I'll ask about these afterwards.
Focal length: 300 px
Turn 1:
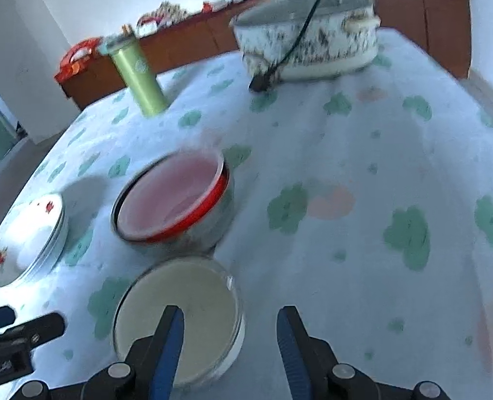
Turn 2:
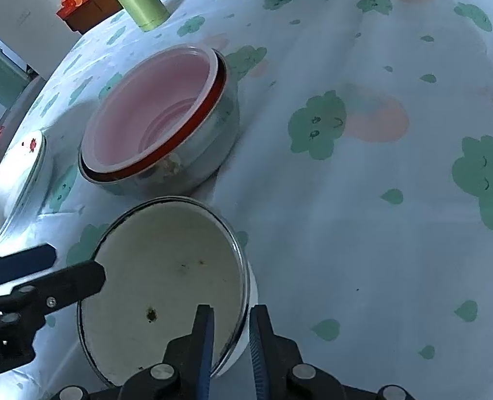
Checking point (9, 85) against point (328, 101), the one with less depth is point (328, 101).
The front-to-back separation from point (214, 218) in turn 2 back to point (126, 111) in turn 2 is 82 mm.
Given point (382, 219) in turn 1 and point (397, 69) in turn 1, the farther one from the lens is point (397, 69) in turn 1.
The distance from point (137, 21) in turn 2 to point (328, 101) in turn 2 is 429 mm.
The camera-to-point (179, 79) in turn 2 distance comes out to 223 mm.
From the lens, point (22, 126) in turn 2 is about 539 mm away.
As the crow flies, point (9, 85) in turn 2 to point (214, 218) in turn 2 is 6759 mm.
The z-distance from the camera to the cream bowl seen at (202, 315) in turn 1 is 206 mm.
